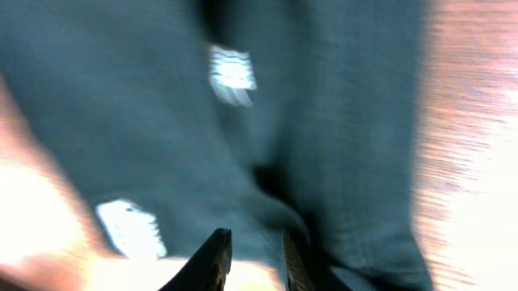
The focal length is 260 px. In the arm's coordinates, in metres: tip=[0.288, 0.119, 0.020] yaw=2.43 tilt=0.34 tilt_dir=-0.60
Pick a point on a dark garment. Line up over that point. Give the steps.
Dark garment: pixel (295, 162)
Spot straight below the gripper: (278, 192)
Offset right in the image ≈ 0.007 m
Offset up in the image ≈ 0.018 m
Image right, in the arm's axes = (cos(yaw), sin(yaw)) = (cos(2.43), sin(2.43)) = (-0.757, 0.653)
Image up, in the arm's axes = (-sin(yaw), cos(yaw)) = (-0.653, -0.757)
Move = offset right × image right + offset up × image up = 0.007 × (-0.757, 0.653) + 0.018 × (-0.653, -0.757) = (-0.017, -0.009) m
Goal = tip + move = (0.288, 0.119) + (-0.017, -0.009) = (0.271, 0.110) m
Distance to move = √((-0.017)² + (-0.009)²) = 0.019 m
Lined up before moving (within 0.02 m)? 0.019 < 0.02, so yes
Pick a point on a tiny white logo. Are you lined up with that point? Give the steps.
Tiny white logo: pixel (130, 225)
Spot straight below the gripper: (278, 192)
Offset right in the image ≈ -0.106 m
Offset up in the image ≈ -0.059 m
Image right, in the arm's axes = (cos(yaw), sin(yaw)) = (cos(2.43), sin(2.43)) = (-0.757, 0.653)
Image up, in the arm's axes = (-sin(yaw), cos(yaw)) = (-0.653, -0.757)
Move = offset right × image right + offset up × image up = -0.106 × (-0.757, 0.653) + (-0.059) × (-0.653, -0.757) = (0.119, -0.025) m
Goal = tip + move = (0.288, 0.119) + (0.119, -0.025) = (0.407, 0.094) m
Distance to move = √(0.119² + (-0.025)²) = 0.122 m
Lined up (within 0.02 m)? 0.122 ≥ 0.02, so no
